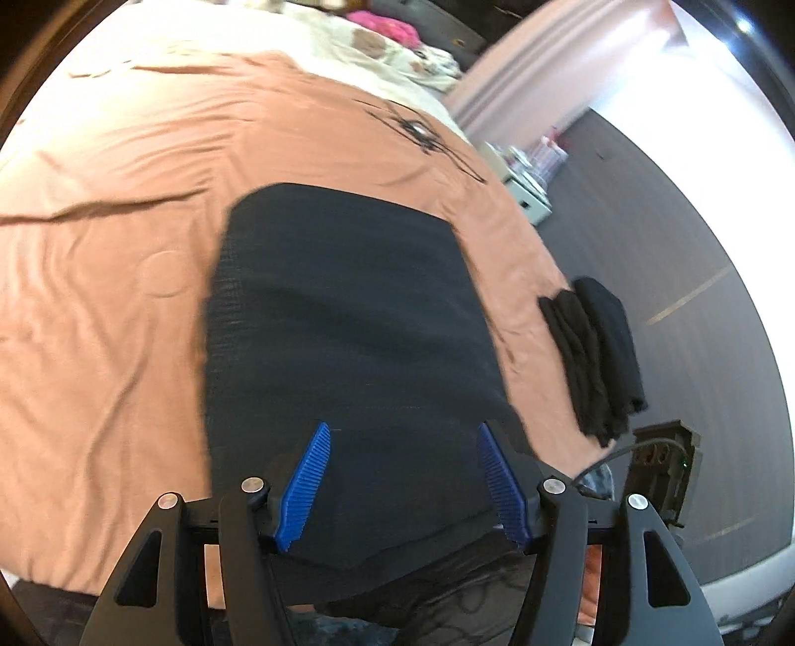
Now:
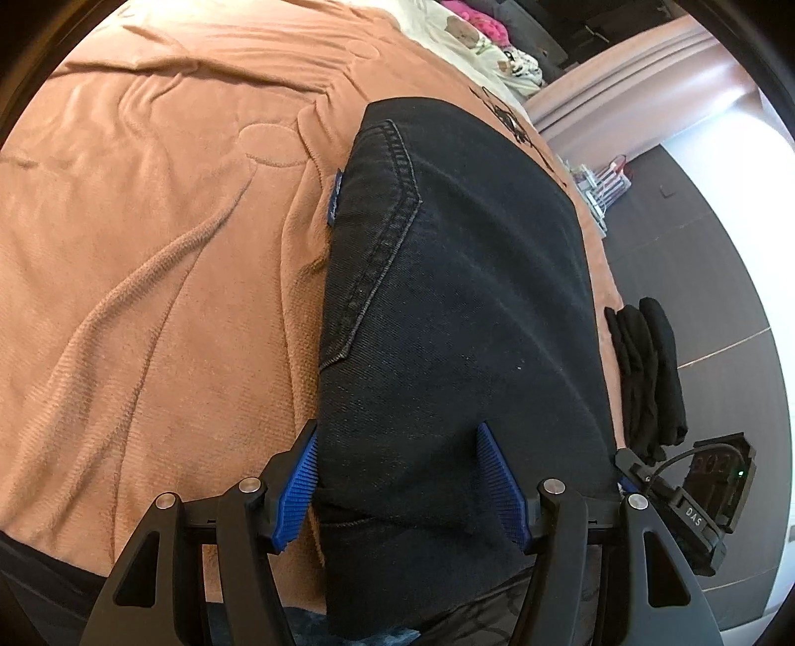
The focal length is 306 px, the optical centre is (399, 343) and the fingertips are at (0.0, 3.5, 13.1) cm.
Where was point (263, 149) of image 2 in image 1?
[159, 282]
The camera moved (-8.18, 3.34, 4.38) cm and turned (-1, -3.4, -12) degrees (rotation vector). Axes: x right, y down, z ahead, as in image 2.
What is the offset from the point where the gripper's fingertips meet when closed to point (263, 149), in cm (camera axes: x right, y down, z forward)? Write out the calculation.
Same point in image 1: (159, 282)
Lens distortion: too large to triangulate
Depth ≈ 14.9 cm
Right of the camera ≈ -8.5 cm
Down from the camera ≈ -12.1 cm
Offset = (right, down, depth) - fingertips = (-8.5, -12.1, 14.9) - (0.0, 3.5, 13.1) = (-8.5, -15.6, 1.8) cm
If I closed now, would that point be between the fingertips? no
